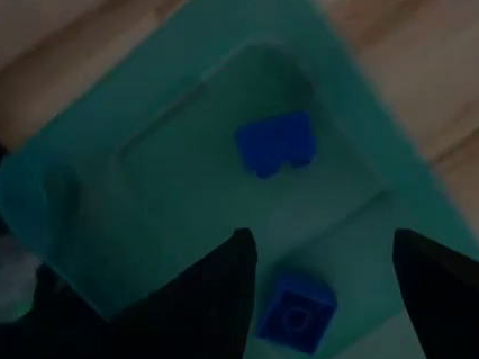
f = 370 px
To point my fingers straight at the blue block at pixel <276, 141>, up or down in my image? Up
how far ahead along the gripper direction is the blue block at pixel <276, 141> 6.7 centimetres
In the left-right direction, how far is the blue block at pixel <276, 141> from the fingers? Left: 1.9 centimetres
